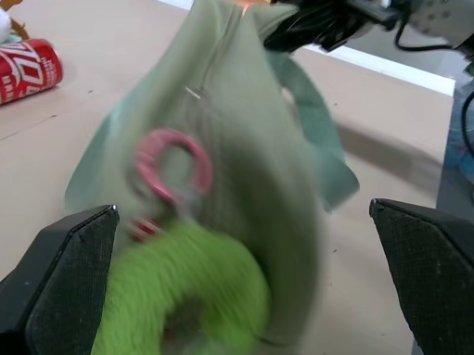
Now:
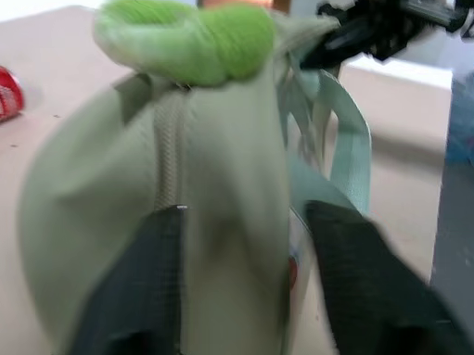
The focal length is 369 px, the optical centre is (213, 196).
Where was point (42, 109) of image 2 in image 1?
[76, 84]
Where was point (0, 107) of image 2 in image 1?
[42, 78]
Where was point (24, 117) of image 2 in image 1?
[60, 89]
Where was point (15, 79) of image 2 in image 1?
[56, 53]
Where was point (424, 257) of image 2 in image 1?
hidden
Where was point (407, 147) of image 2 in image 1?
[409, 147]
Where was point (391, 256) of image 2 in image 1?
on the gripper
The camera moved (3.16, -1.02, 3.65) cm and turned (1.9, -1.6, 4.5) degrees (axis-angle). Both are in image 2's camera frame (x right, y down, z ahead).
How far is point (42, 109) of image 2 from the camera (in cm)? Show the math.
Same point in image 1: (76, 84)
Lens distortion: small
With the camera's turn undone = (76, 84) rotated by (-1.9, 1.6, -4.5) degrees = (81, 109)
Shift in x = 81 - 42 = 39 px
Pixels from centre = 81 - 213 = -132 px
Depth = (focal length * move right - pixels from centre * move ahead) / shift = (369 * 3.16 - (-132) * 3.65) / 39 = (1166.04 - (-481.8)) / 39 = 1647.84 / 39 = 42.3 cm
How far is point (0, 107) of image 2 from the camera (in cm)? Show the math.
Same point in image 1: (42, 78)
Lens distortion: small
With the camera's turn undone = (42, 78) rotated by (-1.9, 1.6, -4.5) degrees = (48, 106)
Shift in x = 48 - 0 = 48 px
Pixels from centre = 48 - 213 = -165 px
Depth = (focal length * move right - pixels from centre * move ahead) / shift = (369 * 3.16 - (-165) * 3.65) / 48 = (1166.04 - (-602.25)) / 48 = 1768.29 / 48 = 36.8 cm
